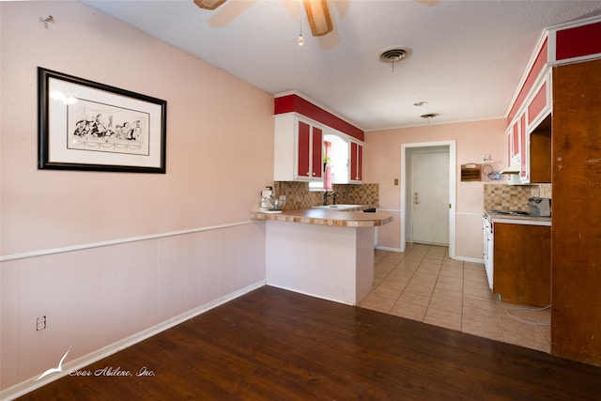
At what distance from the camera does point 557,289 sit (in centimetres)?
191

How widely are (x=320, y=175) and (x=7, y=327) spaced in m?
3.33

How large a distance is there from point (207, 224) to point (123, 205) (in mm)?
778

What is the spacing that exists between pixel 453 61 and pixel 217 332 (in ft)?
10.5

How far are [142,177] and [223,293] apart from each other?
4.68 feet

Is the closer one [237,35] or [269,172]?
[237,35]

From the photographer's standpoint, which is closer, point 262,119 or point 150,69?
point 150,69

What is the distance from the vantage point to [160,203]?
224 centimetres

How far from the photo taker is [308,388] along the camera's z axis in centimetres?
162

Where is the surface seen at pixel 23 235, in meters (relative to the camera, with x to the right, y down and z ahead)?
(-1.61, 0.20, 1.56)

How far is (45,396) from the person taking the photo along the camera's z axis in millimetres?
1538

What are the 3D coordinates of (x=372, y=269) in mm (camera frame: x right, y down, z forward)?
(872, 844, 3268)

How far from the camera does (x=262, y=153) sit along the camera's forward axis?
3.30 meters

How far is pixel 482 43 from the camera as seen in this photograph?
220 cm

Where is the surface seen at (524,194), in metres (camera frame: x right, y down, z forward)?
(3.39, -0.09, 4.07)

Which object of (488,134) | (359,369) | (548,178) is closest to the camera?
(359,369)

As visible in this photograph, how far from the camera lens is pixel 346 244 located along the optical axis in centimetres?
280

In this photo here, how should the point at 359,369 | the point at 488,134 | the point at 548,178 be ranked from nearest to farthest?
the point at 359,369
the point at 548,178
the point at 488,134

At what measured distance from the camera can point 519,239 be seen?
2.77 m

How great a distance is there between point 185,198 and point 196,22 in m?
1.40

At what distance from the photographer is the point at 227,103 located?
282 centimetres

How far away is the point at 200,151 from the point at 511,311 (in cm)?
340

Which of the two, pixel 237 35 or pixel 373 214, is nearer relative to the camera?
pixel 237 35
